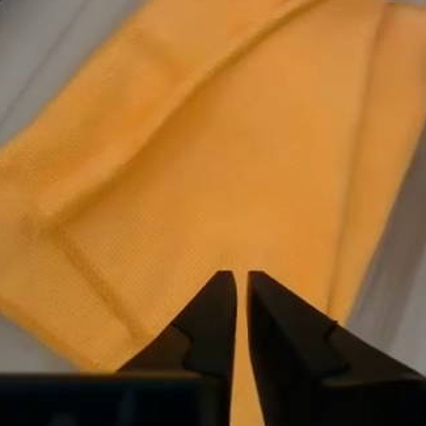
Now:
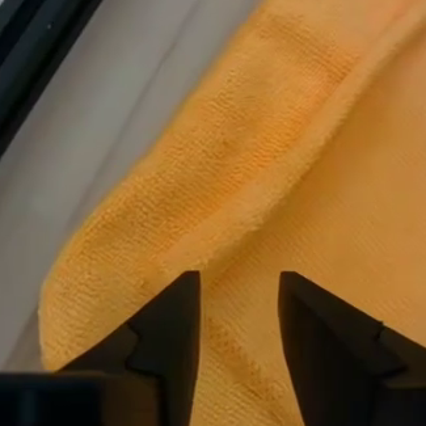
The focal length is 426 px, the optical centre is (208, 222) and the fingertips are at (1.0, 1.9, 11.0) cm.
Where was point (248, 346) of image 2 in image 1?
[100, 264]
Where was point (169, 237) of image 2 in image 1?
[45, 184]
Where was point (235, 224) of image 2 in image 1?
[93, 176]
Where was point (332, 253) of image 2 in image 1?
[161, 201]
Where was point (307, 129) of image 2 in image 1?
[151, 114]
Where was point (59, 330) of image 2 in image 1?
out of view
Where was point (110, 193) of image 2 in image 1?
[1, 149]
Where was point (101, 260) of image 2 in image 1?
out of view
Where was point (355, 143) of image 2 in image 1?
[185, 127]
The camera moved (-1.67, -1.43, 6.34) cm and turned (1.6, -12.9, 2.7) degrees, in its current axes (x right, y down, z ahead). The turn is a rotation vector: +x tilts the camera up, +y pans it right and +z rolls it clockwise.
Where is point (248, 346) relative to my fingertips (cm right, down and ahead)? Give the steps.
In image 1: (100, 264)
Lens distortion: small
Without the rotation = (100, 264) rotated by (-1.6, 12.9, -2.7) degrees = (200, 277)
Parallax in y = 277 - 346 = -69 px
Pixels from centre = 277 - 222 = 55 px
Depth = (focal length · move down - pixels from centre · move ahead) / parallax = (426 · (-1.43) - 55 · 6.34) / (-69) = (-609.18 - 348.7) / (-69) = -957.88 / (-69) = 13.9 cm
Right of the camera = (x - centre x) · depth / focal length = (248 - 208) · 13.9 / 426 = 1.3 cm
Down from the camera = (y - centre y) · depth / focal length = (346 - 222) · 13.9 / 426 = 4.0 cm
Offset = (right, down, depth) - fingertips = (1.3, 4.0, 13.9) - (1.0, 1.9, 11.0) = (0.3, 2.1, 2.9) cm
Is that point where the fingertips would close? no
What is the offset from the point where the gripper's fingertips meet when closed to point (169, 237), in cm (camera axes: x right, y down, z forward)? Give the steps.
In image 1: (45, 184)
Lens distortion: small
Without the rotation = (45, 184) rotated by (-1.6, 12.9, -2.7) degrees = (147, 203)
Parallax in y = 203 - 237 = -34 px
Pixels from centre = 203 - 222 = -19 px
Depth = (focal length · move down - pixels from centre · move ahead) / parallax = (426 · (-1.43) - (-19) · 6.34) / (-34) = (-609.18 - (-120.46)) / (-34) = -488.72 / (-34) = 14.4 cm
Right of the camera = (x - centre x) · depth / focal length = (169 - 208) · 14.4 / 426 = -1.3 cm
Down from the camera = (y - centre y) · depth / focal length = (237 - 222) · 14.4 / 426 = 0.5 cm
Offset = (right, down, depth) - fingertips = (-1.3, 0.5, 14.4) - (1.0, 1.9, 11.0) = (-2.3, -1.4, 3.4) cm
Is that point where the fingertips would close? no
